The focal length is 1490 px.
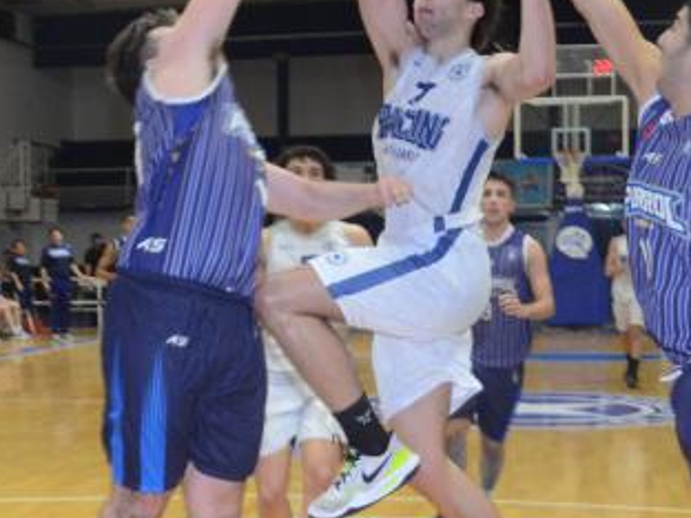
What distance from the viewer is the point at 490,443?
800 centimetres

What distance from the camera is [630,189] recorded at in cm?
401

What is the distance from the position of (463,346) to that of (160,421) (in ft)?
5.47

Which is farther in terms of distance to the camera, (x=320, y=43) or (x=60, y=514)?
(x=320, y=43)

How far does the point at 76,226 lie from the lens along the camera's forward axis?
32.6 meters

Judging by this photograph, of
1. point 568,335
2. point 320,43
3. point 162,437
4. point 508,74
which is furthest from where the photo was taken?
point 320,43

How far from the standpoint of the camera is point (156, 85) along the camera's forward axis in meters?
3.72

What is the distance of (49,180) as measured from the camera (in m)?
32.4

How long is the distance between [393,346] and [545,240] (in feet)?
81.6

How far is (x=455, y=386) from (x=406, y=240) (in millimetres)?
537

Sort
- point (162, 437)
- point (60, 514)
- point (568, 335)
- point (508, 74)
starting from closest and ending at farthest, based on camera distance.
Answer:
point (162, 437) < point (508, 74) < point (60, 514) < point (568, 335)

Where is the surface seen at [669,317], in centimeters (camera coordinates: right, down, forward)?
(79, 15, 382)

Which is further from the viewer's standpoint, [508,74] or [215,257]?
[508,74]

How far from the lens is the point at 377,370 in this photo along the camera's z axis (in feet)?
15.5

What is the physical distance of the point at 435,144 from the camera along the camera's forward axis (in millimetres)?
4615

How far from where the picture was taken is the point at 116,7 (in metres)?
31.5

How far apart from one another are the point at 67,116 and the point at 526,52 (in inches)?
1207

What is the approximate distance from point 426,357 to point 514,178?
21.5 metres

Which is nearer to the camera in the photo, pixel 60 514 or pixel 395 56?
pixel 395 56

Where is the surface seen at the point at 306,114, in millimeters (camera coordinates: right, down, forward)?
(-880, -3256, 33745)

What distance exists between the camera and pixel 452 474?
462cm

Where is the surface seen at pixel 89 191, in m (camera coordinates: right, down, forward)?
(-5.56, -1.49, 32.17)

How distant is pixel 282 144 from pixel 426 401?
28156 millimetres
